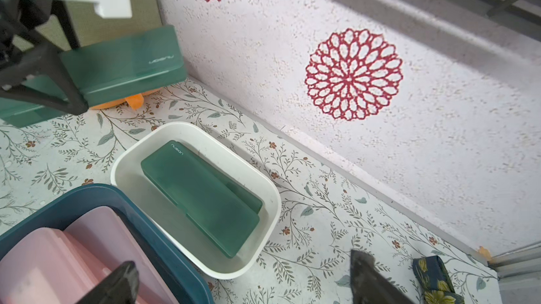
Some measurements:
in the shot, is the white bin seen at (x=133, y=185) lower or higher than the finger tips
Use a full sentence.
In the shot, the white bin seen at (x=133, y=185) appears higher than the finger tips.
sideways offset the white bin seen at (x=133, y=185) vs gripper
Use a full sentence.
Lining my fingers up with the white bin seen at (x=133, y=185) takes a sideways move of 189mm to the left.
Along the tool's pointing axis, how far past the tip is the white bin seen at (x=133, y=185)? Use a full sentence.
The gripper's remaining advance to be level with the white bin seen at (x=133, y=185) is 243mm.
